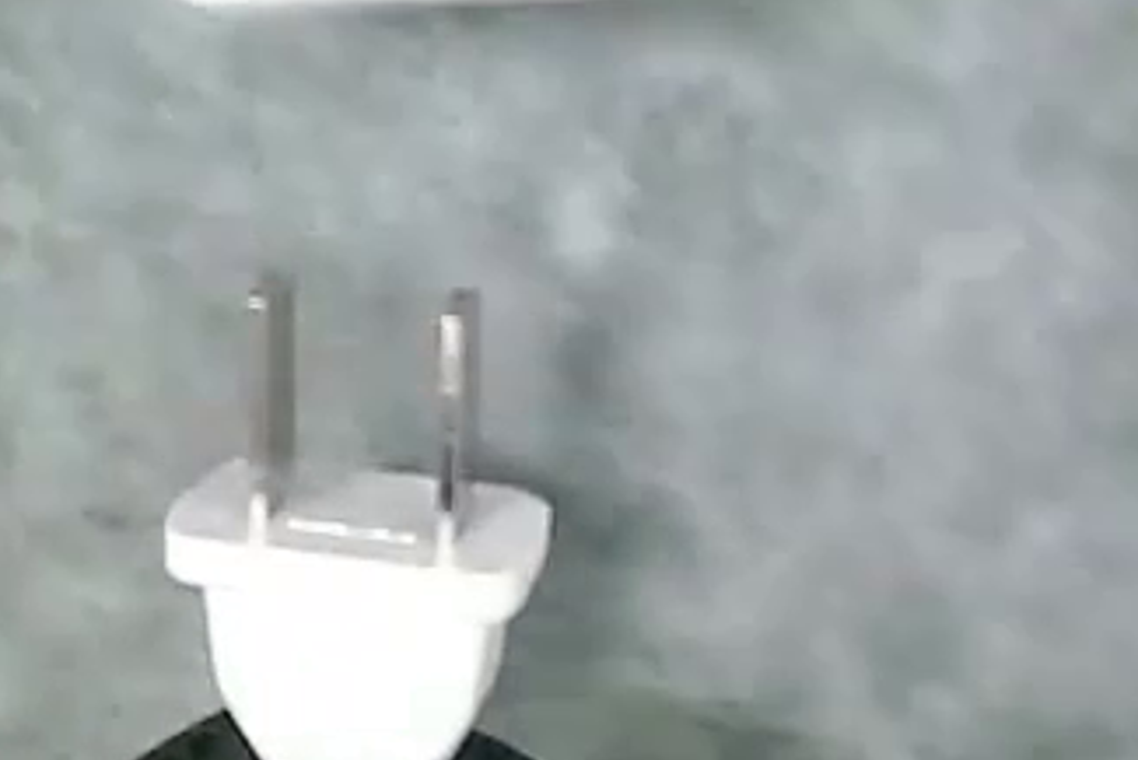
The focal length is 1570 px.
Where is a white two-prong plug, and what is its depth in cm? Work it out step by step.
Position in the image: (365, 590)
Opposite edges: (168, 566), (495, 671)
Span in pixels = sqrt((495 - 168)^2 + (671 - 566)^2) = 343 px
Real span ≈ 2.4 cm
Distance = focal length * real span / span in pixels = 1570 * 2.4 / 343 = 11.0 cm
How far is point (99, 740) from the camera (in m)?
0.138
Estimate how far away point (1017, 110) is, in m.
0.110
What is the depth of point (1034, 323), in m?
0.117
